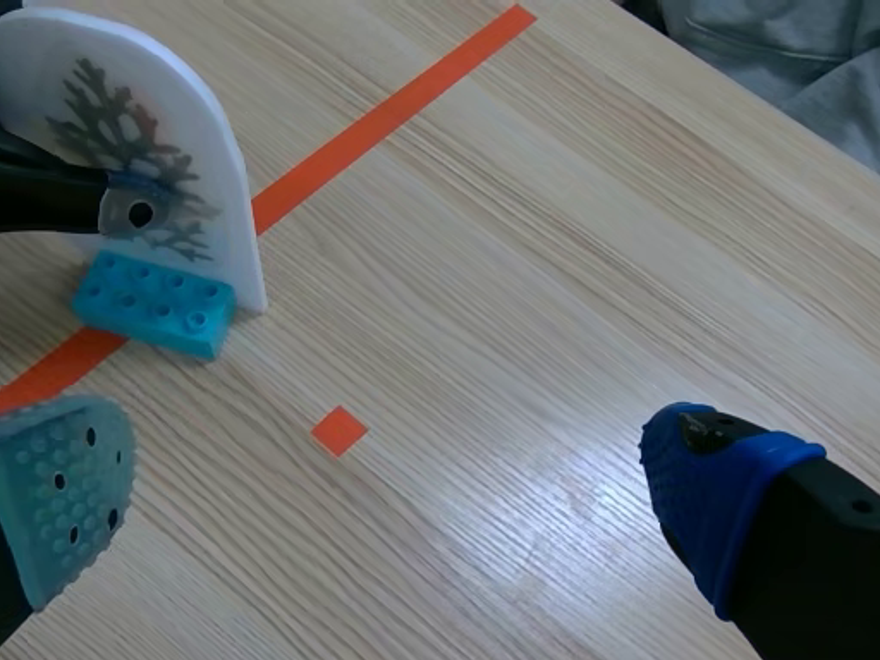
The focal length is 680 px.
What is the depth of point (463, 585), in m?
0.303
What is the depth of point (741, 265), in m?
0.412
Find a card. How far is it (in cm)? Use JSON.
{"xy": [98, 78], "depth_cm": 22.7}
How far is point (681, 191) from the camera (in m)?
0.428
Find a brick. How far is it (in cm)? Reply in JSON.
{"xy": [153, 305], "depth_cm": 30.7}
